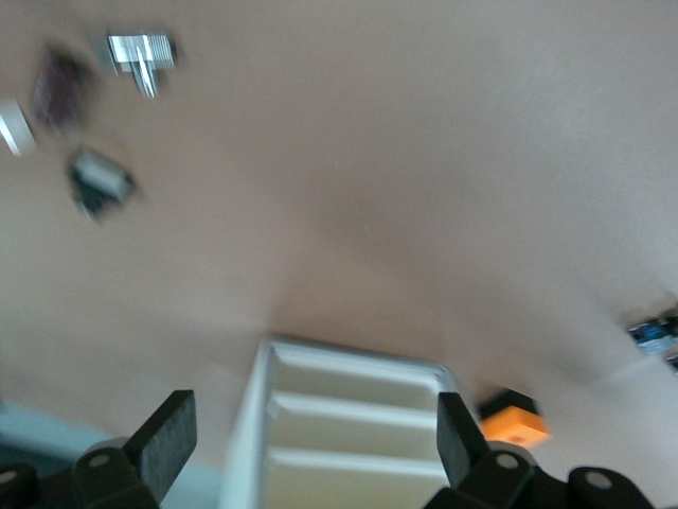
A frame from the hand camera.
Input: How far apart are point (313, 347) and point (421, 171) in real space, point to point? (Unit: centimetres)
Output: 29.9 centimetres
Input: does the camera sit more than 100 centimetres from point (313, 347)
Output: no
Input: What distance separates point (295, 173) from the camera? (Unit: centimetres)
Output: 40.2 centimetres
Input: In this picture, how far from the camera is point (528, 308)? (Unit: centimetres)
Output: 54.3 centimetres
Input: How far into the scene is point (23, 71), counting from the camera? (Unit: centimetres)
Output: 33.3 centimetres
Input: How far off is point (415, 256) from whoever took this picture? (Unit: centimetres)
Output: 47.8 centimetres
